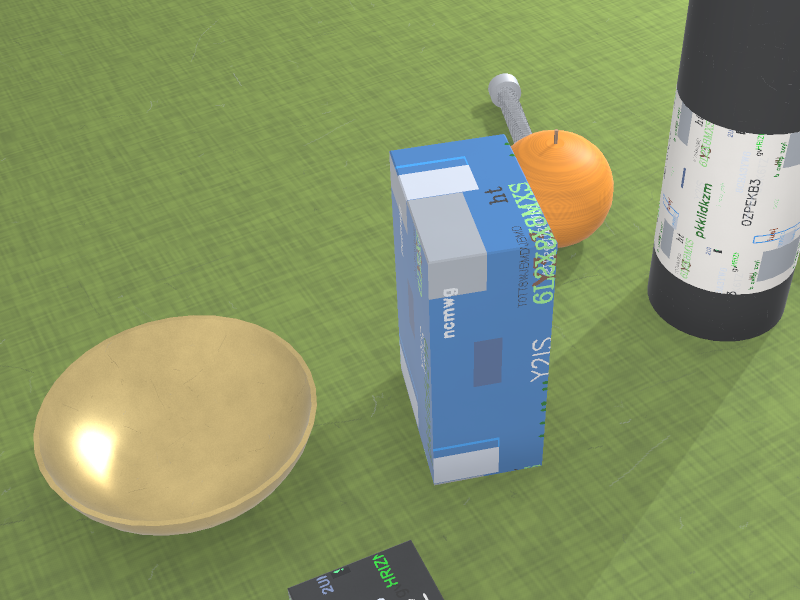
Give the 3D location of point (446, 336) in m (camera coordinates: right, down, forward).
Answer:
(0.023, 0.018, 0.555)

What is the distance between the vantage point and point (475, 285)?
1.761 ft

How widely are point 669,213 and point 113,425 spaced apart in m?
0.354

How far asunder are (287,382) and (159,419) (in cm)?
8.3

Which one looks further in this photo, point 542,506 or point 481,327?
point 542,506

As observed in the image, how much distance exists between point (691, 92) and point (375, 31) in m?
0.458

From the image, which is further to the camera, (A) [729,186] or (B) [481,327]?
(A) [729,186]

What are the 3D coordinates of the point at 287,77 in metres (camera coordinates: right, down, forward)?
(-0.097, -0.191, 0.965)

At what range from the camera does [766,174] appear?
0.621 m

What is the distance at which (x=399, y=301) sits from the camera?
652mm

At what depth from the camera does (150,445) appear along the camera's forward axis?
0.657 meters

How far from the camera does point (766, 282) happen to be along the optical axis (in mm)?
678

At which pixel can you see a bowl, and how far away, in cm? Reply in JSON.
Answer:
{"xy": [176, 424], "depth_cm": 66.8}

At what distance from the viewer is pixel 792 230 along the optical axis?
65.8 centimetres

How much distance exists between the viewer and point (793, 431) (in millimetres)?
651

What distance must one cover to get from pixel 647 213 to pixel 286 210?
26.2 cm

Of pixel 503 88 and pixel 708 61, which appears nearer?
pixel 708 61

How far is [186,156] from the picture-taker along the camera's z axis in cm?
88.3
